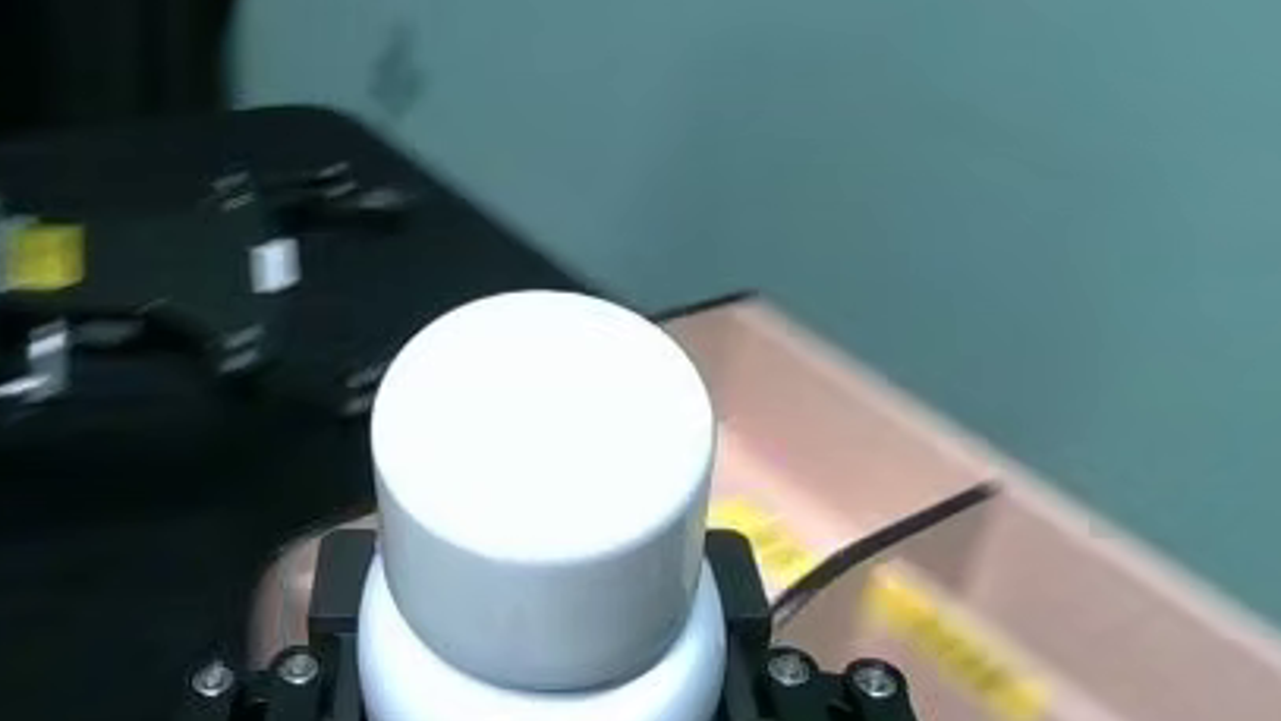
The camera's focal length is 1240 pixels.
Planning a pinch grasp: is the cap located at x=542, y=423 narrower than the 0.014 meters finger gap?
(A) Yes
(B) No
(B) No
